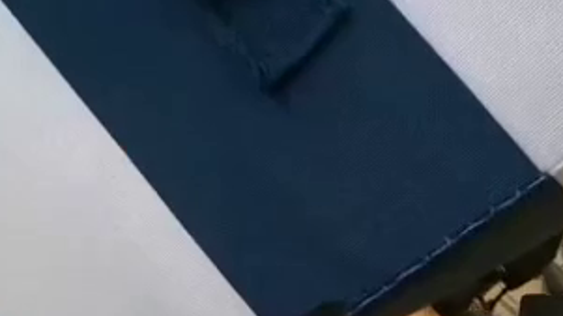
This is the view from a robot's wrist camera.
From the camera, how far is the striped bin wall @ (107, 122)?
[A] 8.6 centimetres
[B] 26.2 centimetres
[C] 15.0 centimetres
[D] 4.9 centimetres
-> C
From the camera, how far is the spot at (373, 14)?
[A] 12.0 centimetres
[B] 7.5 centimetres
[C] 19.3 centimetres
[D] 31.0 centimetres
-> A
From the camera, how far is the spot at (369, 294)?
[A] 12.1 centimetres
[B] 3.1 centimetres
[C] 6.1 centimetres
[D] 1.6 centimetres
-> A
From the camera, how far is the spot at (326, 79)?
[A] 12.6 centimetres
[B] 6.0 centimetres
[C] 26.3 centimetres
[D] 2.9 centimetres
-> A
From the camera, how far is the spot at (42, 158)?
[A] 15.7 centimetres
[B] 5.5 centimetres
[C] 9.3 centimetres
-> A
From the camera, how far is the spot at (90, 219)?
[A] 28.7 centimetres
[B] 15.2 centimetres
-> B
